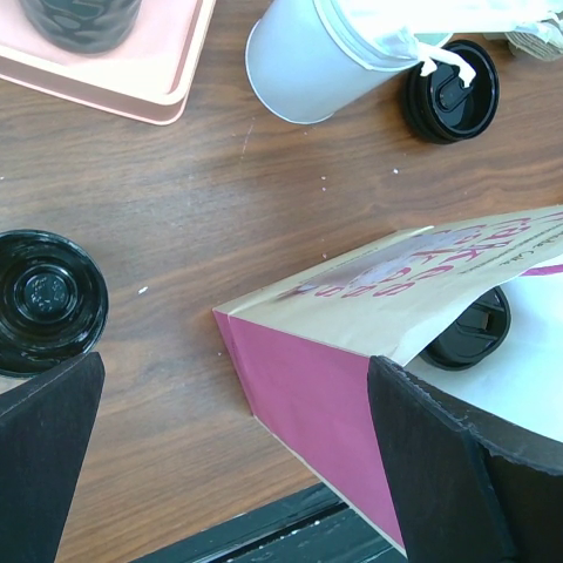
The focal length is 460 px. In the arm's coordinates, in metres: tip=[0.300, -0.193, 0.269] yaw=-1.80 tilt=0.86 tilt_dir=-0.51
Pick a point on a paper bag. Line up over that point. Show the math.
Paper bag: at (302, 337)
Going straight down, the gripper lands at: (150, 305)
Gap right in the image: about 0.054 m
Gap up in the image: about -0.004 m
Image right, in the arm's axes = (cos(yaw), sin(yaw)) = (cos(-1.80), sin(-1.80)) = (-0.227, -0.974)
Image up, in the arm's axes = (-sin(yaw), cos(yaw)) = (0.974, -0.227)
Move = gap right * image right + gap up * image up = 0.054 * (-0.227, -0.974) + (-0.004) * (0.974, -0.227) = (-0.016, -0.052) m
Target = tip + move = (0.300, -0.193) + (-0.016, -0.052) = (0.284, -0.245) m
Length of the move = sqrt((-0.016)^2 + (-0.052)^2) = 0.054 m
Already lined up (within 0.02 m)? 0.054 >= 0.02, so no
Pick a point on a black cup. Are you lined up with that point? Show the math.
Black cup: at (82, 26)
Going straight down, the gripper lands at: (150, 305)
Gap right in the image: about -0.053 m
Gap up in the image: about 0.192 m
Image right, in the arm's axes = (cos(yaw), sin(yaw)) = (cos(-1.80), sin(-1.80)) = (-0.227, -0.974)
Image up, in the arm's axes = (-sin(yaw), cos(yaw)) = (0.974, -0.227)
Move = gap right * image right + gap up * image up = -0.053 * (-0.227, -0.974) + 0.192 * (0.974, -0.227) = (0.199, 0.008) m
Target = tip + move = (0.300, -0.193) + (0.199, 0.008) = (0.499, -0.185) m
Length of the move = sqrt(0.199^2 + 0.008^2) = 0.199 m
Lined up (within 0.02 m)? 0.199 >= 0.02, so no
